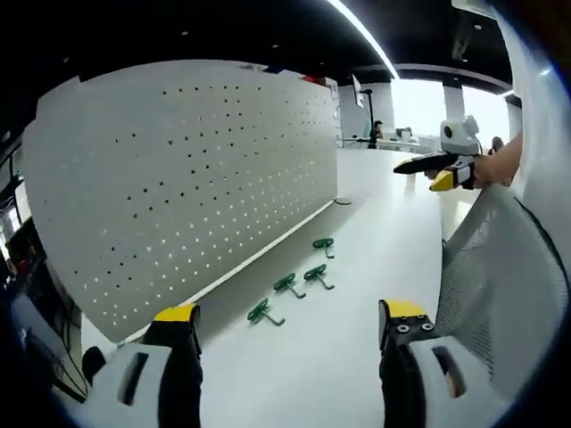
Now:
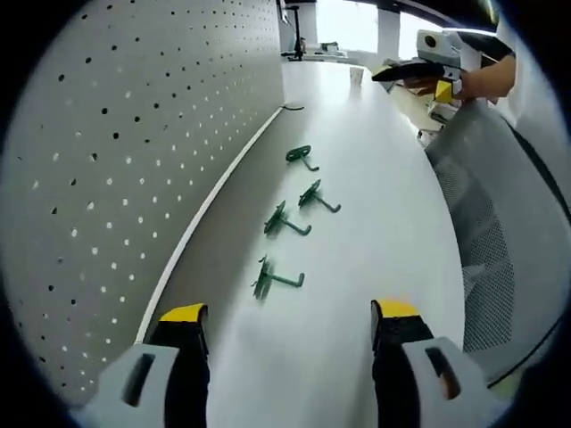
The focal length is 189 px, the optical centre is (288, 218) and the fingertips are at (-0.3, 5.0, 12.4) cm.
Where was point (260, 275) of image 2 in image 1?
[256, 308]
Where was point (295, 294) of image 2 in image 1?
[274, 330]
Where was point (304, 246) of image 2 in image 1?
[295, 305]
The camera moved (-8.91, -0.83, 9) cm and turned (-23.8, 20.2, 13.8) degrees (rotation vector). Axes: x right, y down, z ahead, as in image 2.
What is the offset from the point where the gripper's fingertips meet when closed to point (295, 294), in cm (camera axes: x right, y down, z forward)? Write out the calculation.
Match in image 1: (274, 330)
Lens distortion: large, but it mostly cancels out here
With the camera's turn undone = (274, 330) rotated by (23.8, -20.2, -13.8) degrees = (226, 252)
Parallax in x = 226 - 295 = -69 px
Pixels from centre = 226 - 288 = -62 px
Depth = (focal length × move right - pixels from centre × move ahead) / parallax = (189 × (-8.91) - (-62) × 9) / (-69) = (-1683.99 - (-558)) / (-69) = -1125.99 / (-69) = 16.3 cm
Right of the camera ≈ 0.7 cm
Down from the camera ≈ 7.0 cm
From the fingertips = (right, down, depth) - fingertips = (0.7, 7.0, 16.3) - (-0.3, 5.0, 12.4) = (1.0, 2.0, 3.9) cm
Would closing now pinch that exact spot? no
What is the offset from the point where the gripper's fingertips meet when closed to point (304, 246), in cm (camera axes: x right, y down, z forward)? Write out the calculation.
Match in image 1: (295, 305)
Lens distortion: small
With the camera's turn undone = (295, 305) rotated by (23.8, -20.2, -13.8) degrees = (239, 226)
Parallax in x = 239 - 304 = -65 px
Pixels from centre = 239 - 288 = -49 px
Depth = (focal length × move right - pixels from centre × move ahead) / parallax = (189 × (-8.91) - (-49) × 9) / (-65) = (-1683.99 - (-441)) / (-65) = -1242.99 / (-65) = 19.1 cm
Right of the camera = (x - centre x) × depth / focal length = (304 - 288) × 19.1 / 189 = 1.6 cm
Down from the camera = (y - centre y) × depth / focal length = (246 - 218) × 19.1 / 189 = 2.8 cm
From the fingertips = (right, down, depth) - fingertips = (1.6, 2.8, 19.1) - (-0.3, 5.0, 12.4) = (1.9, -2.2, 6.7) cm
Would closing now pinch that exact spot? no
